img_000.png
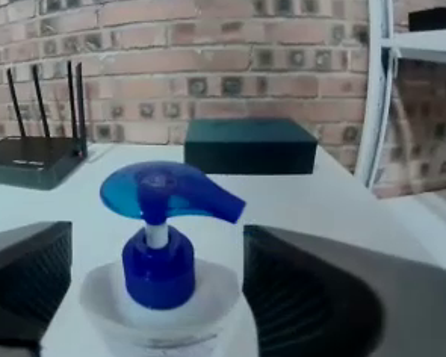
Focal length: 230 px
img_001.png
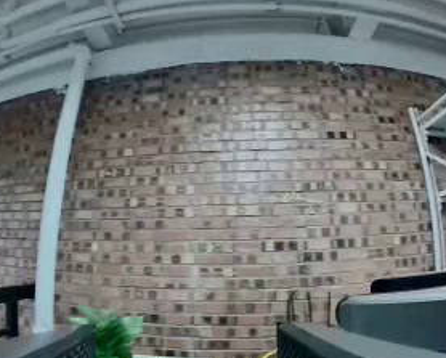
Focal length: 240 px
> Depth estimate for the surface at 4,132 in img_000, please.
Looking through the camera, the surface at 4,132 in img_000 is about 0.508 metres away.
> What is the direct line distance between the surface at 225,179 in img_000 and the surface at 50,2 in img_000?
The Euclidean distance from the surface at 225,179 in img_000 to the surface at 50,2 in img_000 measures 0.610 metres.
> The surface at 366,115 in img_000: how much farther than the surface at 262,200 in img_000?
Measured from the camera, the surface at 366,115 in img_000 sits behind the surface at 262,200 in img_000 by 0.142 metres.
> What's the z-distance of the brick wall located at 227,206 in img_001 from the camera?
The z-distance from the camera to the brick wall located at 227,206 in img_001 is 1.224 metres.
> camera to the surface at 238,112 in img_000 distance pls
The surface at 238,112 in img_000 has a depth from the camera of 0.532 metres.
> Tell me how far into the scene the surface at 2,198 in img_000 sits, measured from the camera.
The surface at 2,198 in img_000 sits 0.283 metres from the camera.
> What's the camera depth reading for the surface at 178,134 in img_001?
From the lens, the surface at 178,134 in img_001 is about 1.352 metres away.
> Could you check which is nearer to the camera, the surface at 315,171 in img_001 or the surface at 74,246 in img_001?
When the surface at 315,171 in img_001 and the surface at 74,246 in img_001 are compared by distance to the camera, the closer is the surface at 74,246 in img_001.
